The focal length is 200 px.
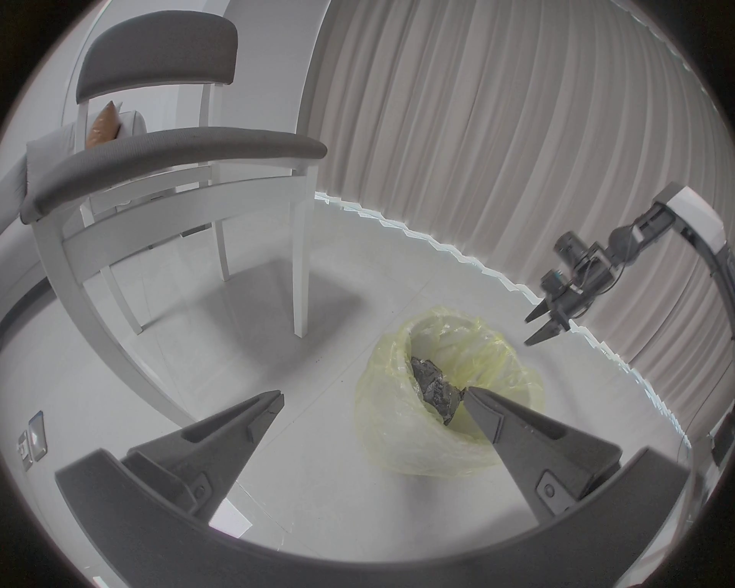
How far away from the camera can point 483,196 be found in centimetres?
105.4

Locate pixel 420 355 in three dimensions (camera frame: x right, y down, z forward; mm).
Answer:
(87, 101, 318)

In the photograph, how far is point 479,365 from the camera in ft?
1.070

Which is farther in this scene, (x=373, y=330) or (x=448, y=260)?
(x=448, y=260)

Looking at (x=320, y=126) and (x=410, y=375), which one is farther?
(x=320, y=126)

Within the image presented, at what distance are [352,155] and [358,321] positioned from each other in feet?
4.634

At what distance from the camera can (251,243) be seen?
828 millimetres

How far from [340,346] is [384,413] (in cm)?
31.5

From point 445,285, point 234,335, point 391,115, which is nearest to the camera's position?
point 234,335

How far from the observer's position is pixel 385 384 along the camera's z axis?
0.227 metres

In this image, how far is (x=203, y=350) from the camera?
15.56 inches

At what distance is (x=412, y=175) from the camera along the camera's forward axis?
1260 mm

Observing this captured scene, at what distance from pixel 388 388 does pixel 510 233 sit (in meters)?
1.284

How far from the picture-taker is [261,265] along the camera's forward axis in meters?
0.714

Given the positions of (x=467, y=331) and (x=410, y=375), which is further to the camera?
(x=467, y=331)

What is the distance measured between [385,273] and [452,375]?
1.925 ft

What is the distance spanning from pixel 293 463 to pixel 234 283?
22.55 inches

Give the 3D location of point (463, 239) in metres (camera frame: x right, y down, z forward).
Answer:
(0.642, -0.378, 1.241)

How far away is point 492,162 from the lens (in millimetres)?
947

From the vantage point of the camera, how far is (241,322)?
0.494 metres

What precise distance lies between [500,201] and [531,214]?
0.213 m

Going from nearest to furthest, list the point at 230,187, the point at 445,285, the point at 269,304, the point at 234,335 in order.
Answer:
the point at 230,187, the point at 234,335, the point at 269,304, the point at 445,285

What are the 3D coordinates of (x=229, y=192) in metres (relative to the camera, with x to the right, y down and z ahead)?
(-0.153, -0.113, 0.175)
